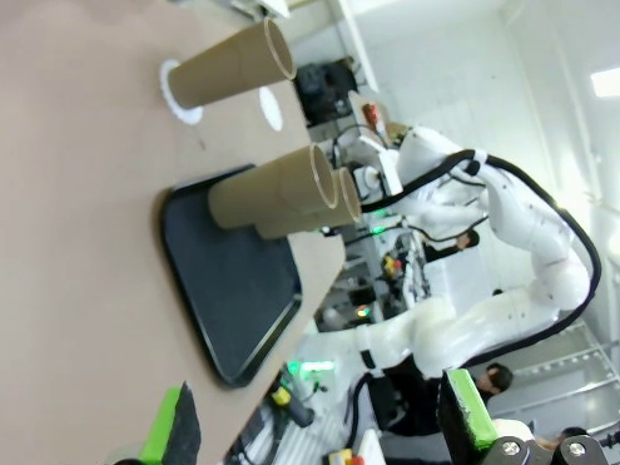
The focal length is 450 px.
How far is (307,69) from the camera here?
10.898 ft

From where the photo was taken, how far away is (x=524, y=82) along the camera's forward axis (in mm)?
4348

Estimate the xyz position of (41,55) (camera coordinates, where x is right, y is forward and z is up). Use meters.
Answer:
(-0.258, 0.366, 0.172)

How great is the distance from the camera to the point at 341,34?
375.1cm

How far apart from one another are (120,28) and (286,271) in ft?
1.585

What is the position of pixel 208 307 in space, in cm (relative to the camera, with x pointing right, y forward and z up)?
(-12.4, 54.7, -9.3)

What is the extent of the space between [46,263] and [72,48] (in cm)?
23.7

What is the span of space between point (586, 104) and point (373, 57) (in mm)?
2312

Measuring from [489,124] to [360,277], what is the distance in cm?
276.9

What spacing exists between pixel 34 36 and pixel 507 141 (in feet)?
16.195

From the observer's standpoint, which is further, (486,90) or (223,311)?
(486,90)

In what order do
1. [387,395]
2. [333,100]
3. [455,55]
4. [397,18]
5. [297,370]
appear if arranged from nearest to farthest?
[297,370], [387,395], [333,100], [397,18], [455,55]

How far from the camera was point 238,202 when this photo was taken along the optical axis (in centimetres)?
58.5

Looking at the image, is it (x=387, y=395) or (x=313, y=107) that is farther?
(x=313, y=107)

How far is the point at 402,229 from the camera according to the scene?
103.91 inches

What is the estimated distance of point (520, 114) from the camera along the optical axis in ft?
14.659

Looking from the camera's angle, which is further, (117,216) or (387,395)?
(387,395)

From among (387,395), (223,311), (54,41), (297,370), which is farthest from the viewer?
(387,395)

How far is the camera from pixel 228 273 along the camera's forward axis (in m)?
0.615

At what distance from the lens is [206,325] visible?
531 mm

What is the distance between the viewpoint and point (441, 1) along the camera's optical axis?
11.969 feet

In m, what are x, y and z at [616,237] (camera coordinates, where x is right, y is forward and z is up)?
(2.749, 3.445, -0.053)

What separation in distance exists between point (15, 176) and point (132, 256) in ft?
0.501
